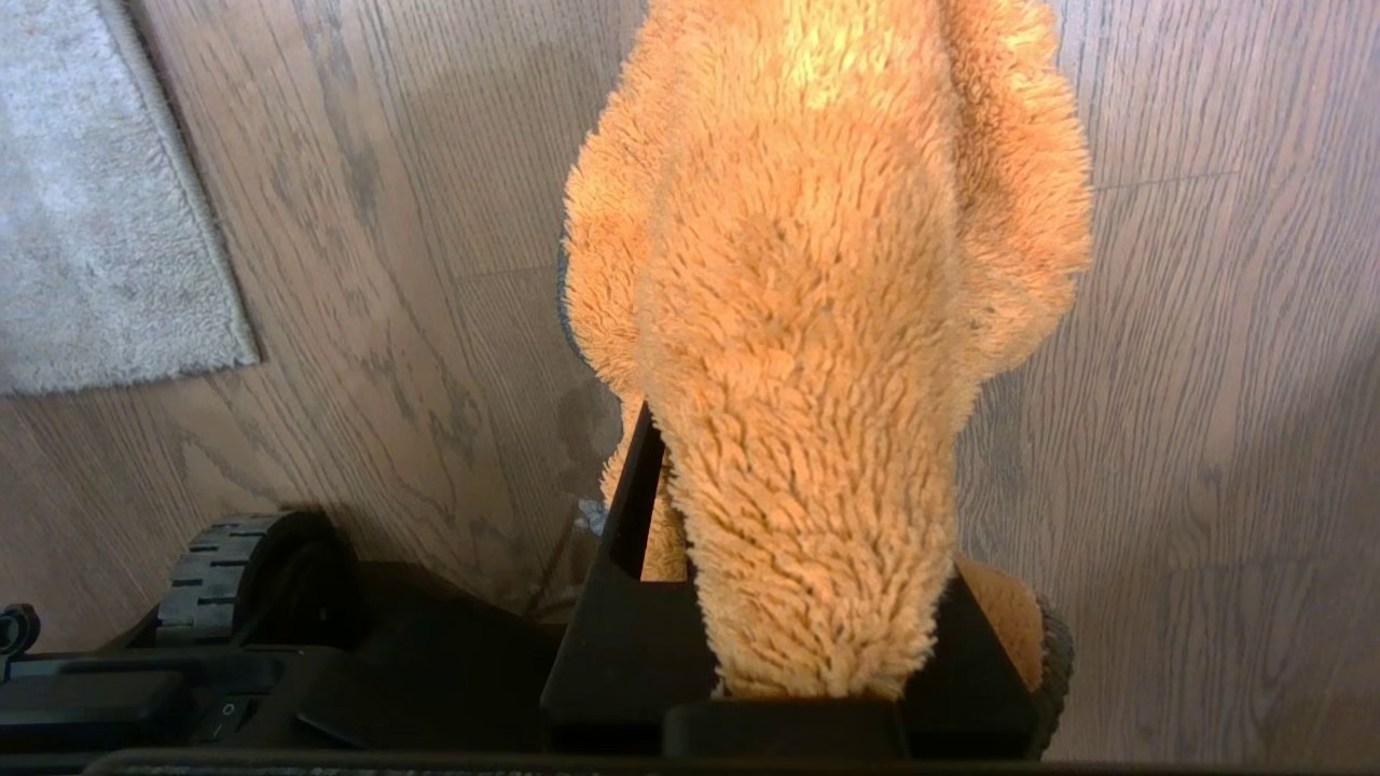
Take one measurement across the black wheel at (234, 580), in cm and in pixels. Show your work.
Real size ~ 12.9 cm
Opposite edges: (171, 589), (351, 564)
Size in the image = sqrt((351 - 171)**2 + (589 - 564)**2) = 182 px
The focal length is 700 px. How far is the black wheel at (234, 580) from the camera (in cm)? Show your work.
Depth = focal length * real size / size in the image = 700 * 12.9 / 182 = 49.6 cm
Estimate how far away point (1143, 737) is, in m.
0.631
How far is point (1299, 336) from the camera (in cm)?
48.6
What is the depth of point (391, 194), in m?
0.448
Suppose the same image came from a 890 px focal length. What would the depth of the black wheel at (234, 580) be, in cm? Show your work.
Depth = focal length * real size / size in the image = 890 * 12.9 / 182 = 63.1 cm
